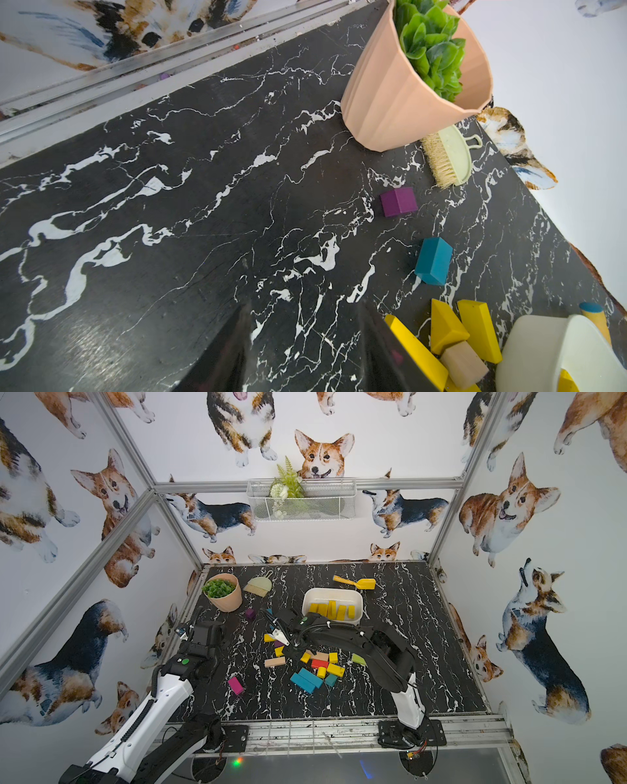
> Looking at the image, is the plant pot at column 401, row 102 situated on the gripper's left or right?
right
> Approach-axis distance from fingertips to the plant pot at column 401, row 102, please. In cm, please.
16.4
> gripper cam: up or down to line up with the plant pot at column 401, row 102?
up
